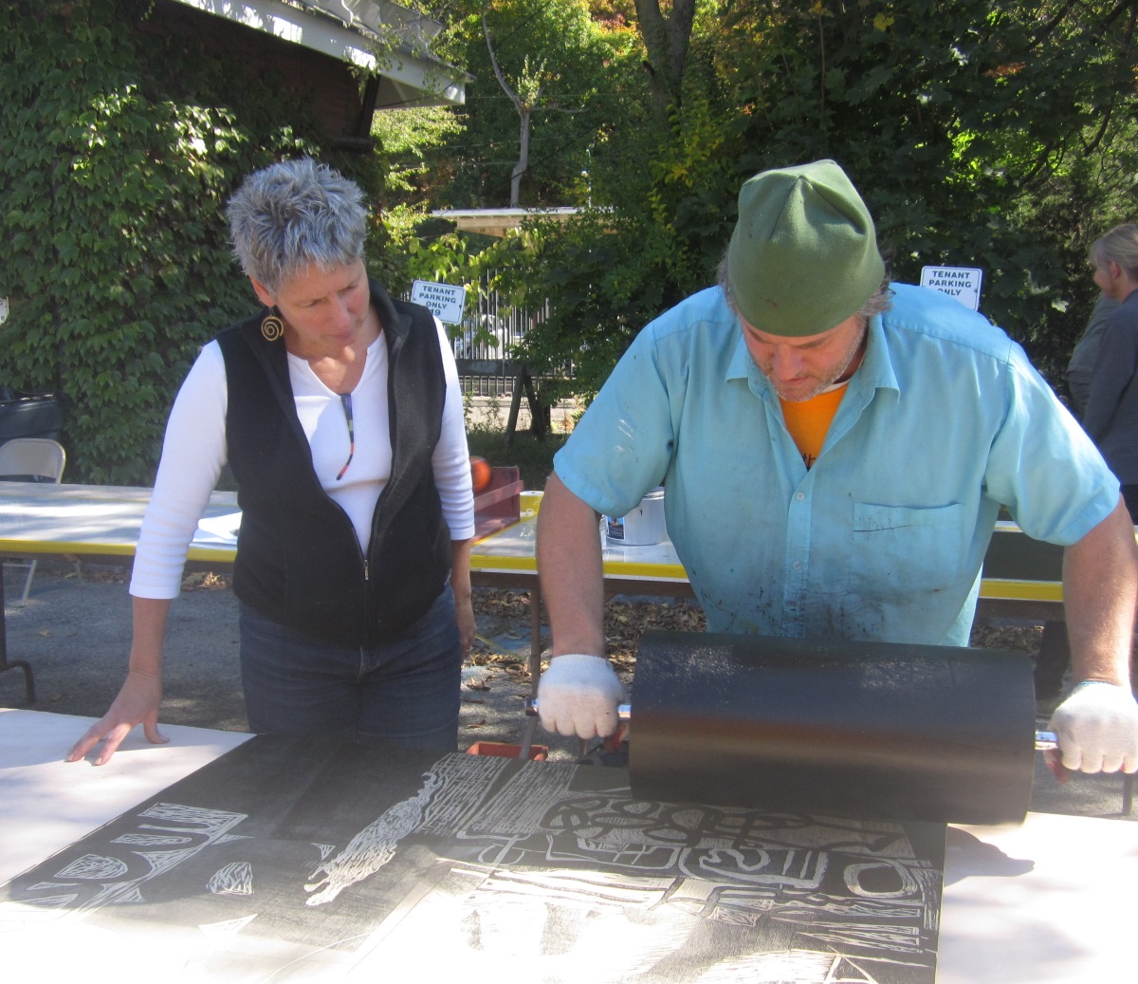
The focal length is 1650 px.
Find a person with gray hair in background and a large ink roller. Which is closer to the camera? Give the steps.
Person with gray hair in background: at (318, 487), depth ≈ 243.6 cm
Large ink roller: at (833, 728), depth ≈ 195.5 cm
Depths: 195.5 < 243.6
Closer to the camera: large ink roller
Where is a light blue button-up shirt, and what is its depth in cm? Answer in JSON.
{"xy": [859, 484], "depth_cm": 221.4}
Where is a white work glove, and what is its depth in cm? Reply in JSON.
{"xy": [579, 696], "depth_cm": 210.2}
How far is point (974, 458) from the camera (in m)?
2.183
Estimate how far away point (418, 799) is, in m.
2.146
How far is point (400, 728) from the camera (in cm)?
260.2
